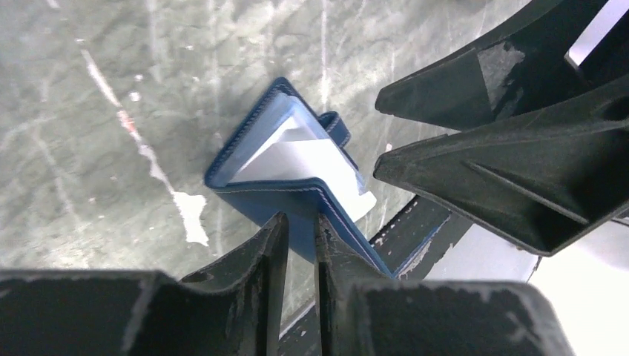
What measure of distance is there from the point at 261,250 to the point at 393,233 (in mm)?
250

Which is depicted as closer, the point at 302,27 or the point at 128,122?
the point at 128,122

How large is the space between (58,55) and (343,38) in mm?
163

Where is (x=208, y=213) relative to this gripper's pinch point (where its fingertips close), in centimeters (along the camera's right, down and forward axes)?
(-5.6, 0.3, 3.9)

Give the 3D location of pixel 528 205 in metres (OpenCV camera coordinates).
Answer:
(0.091, 0.011, 0.135)

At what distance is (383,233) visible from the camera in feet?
1.035

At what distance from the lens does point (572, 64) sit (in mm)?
150

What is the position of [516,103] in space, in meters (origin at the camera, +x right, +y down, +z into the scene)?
(0.108, -0.041, 0.168)

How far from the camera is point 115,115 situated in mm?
146

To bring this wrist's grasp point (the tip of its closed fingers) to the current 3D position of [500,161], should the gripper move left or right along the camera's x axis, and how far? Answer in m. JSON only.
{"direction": "right", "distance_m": 0.078}

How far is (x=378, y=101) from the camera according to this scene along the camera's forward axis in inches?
7.00

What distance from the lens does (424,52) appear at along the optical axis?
11.30 inches

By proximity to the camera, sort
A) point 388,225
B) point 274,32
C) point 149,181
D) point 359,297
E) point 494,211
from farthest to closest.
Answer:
point 388,225 > point 274,32 > point 149,181 > point 494,211 > point 359,297

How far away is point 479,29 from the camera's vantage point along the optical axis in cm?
34.0

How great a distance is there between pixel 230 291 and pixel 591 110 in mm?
120

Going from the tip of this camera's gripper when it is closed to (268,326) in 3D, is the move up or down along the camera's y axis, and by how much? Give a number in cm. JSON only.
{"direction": "down", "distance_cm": 2.6}

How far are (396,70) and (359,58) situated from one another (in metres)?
0.047

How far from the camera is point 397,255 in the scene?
341 millimetres

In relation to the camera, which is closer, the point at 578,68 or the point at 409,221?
the point at 578,68

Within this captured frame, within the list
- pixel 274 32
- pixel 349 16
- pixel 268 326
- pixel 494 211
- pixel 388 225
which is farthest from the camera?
pixel 388 225

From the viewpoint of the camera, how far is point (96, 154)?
0.476 ft

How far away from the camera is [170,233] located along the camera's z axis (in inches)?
6.97

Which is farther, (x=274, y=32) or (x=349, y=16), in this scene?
(x=349, y=16)

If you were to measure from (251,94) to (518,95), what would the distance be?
0.476ft

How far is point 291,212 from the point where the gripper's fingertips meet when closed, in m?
0.012

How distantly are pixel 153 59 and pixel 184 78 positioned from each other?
16 millimetres

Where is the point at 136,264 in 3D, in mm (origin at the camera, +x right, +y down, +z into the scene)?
(-94, 45, 169)
